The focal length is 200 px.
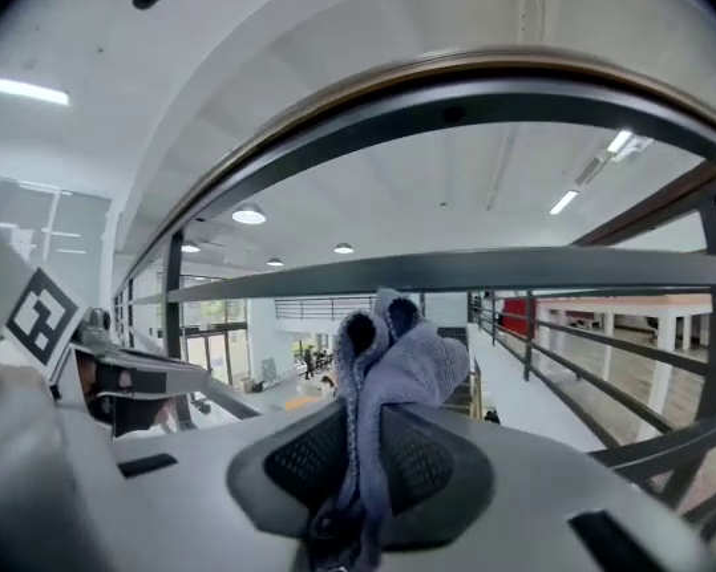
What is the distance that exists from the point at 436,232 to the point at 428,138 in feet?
10.957

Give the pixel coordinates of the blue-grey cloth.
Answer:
[393, 358]

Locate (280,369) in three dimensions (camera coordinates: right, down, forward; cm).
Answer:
(-369.9, 395.5, 874.1)

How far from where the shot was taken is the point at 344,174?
4383 millimetres

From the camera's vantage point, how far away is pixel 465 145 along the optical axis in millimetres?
3217

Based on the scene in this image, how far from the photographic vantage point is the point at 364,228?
7099 mm

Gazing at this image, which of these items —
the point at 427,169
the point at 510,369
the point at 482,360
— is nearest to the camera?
the point at 510,369

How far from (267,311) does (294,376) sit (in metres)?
3.519

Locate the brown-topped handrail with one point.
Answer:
[465, 67]

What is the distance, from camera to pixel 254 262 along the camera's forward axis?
757.6 centimetres

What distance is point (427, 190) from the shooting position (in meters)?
4.983

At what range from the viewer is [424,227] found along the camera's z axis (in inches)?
247.31

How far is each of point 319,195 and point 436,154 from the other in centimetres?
307.8

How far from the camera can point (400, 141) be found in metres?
3.350

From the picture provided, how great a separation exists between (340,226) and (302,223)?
1.386 meters

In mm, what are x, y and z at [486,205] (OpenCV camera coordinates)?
(3798, -2465, 5193)

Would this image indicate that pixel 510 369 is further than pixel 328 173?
No

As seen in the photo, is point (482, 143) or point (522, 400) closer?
point (522, 400)

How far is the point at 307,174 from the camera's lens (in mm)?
4284
